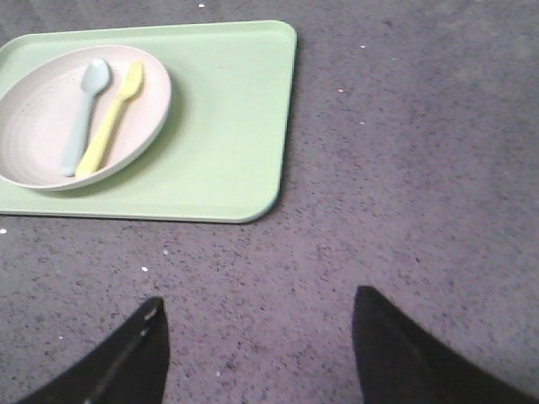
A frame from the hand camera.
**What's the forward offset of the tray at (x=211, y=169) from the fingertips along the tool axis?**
About 29.5 cm

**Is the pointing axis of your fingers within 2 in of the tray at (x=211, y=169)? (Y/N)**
N

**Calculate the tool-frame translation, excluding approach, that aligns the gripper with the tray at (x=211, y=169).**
Left by 4.6 cm and down by 4.2 cm

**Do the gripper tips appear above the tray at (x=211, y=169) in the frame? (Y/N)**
N

